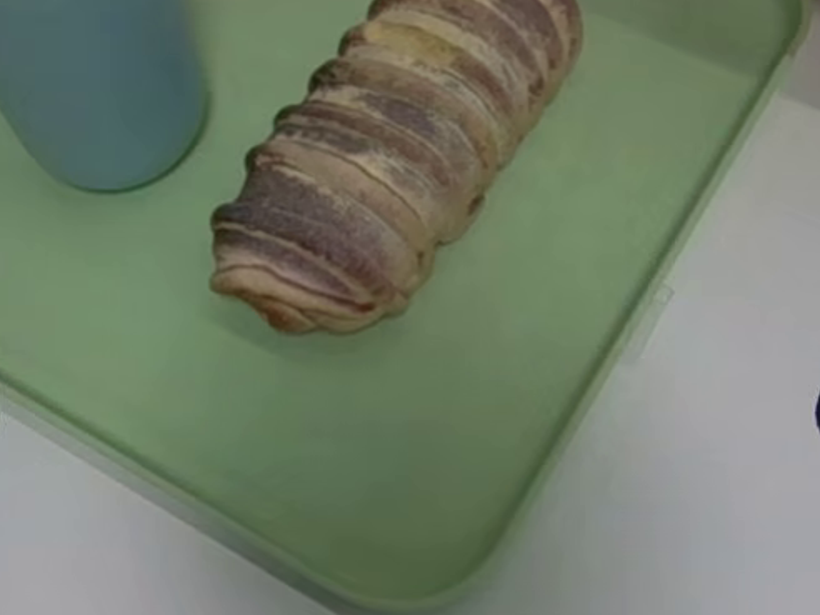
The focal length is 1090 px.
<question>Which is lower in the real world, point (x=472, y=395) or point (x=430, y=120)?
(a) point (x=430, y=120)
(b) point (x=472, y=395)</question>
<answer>b</answer>
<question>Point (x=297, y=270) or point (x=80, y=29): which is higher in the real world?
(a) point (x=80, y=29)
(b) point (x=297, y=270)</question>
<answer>a</answer>
